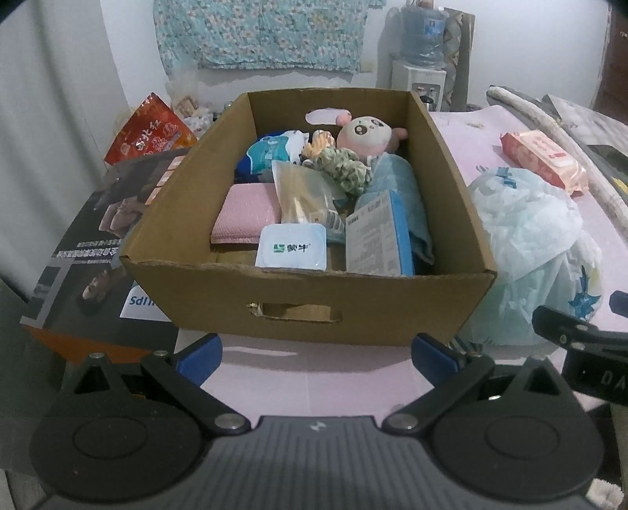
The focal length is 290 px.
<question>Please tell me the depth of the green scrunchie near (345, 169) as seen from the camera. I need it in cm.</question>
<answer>~33.5 cm</answer>
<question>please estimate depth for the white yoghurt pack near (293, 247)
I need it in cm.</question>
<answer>~26.4 cm</answer>
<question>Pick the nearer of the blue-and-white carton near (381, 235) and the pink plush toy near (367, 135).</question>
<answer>the blue-and-white carton</answer>
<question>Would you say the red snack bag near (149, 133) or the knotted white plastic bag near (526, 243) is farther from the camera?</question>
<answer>the red snack bag</answer>
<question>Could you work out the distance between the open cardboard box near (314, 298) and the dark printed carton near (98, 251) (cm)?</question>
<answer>~47.0 cm</answer>
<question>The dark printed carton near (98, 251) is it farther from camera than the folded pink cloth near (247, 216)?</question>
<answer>yes</answer>
